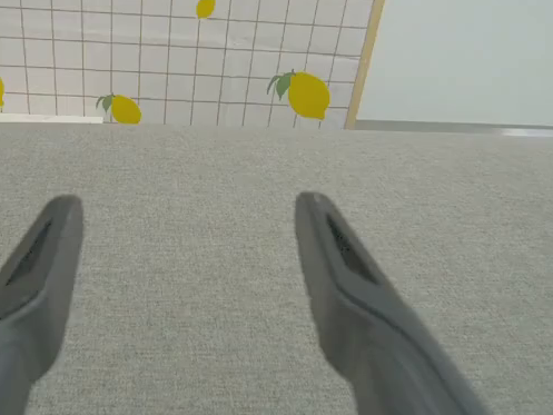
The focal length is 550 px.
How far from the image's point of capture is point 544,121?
4.488 ft

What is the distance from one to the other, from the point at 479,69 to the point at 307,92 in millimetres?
441

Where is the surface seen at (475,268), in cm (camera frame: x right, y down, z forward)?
(11.5, 3.5, 35.0)

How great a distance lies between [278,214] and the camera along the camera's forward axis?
364mm

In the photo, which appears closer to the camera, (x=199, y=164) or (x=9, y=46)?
(x=199, y=164)

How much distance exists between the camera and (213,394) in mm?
241

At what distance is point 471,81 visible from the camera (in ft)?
4.144

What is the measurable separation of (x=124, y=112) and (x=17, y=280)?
909mm

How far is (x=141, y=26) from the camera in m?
0.888

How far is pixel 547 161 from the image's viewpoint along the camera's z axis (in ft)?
1.682

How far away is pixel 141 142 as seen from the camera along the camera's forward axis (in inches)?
16.94

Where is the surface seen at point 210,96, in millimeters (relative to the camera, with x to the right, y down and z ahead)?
(-120, -207, 988)

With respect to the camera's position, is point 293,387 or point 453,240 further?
point 453,240

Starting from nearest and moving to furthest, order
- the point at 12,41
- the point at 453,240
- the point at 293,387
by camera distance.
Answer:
1. the point at 293,387
2. the point at 453,240
3. the point at 12,41

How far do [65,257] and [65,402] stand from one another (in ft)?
0.528

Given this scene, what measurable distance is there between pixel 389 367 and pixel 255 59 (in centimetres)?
93.4

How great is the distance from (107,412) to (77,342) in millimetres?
40

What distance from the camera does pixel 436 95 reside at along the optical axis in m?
1.261

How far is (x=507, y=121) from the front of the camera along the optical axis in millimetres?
1345

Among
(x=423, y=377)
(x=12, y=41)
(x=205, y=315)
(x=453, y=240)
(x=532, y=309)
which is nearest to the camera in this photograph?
(x=423, y=377)

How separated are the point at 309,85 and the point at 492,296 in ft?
2.441

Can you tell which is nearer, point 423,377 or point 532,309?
point 423,377

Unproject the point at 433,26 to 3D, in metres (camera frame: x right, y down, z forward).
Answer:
(0.316, -0.374, 1.164)
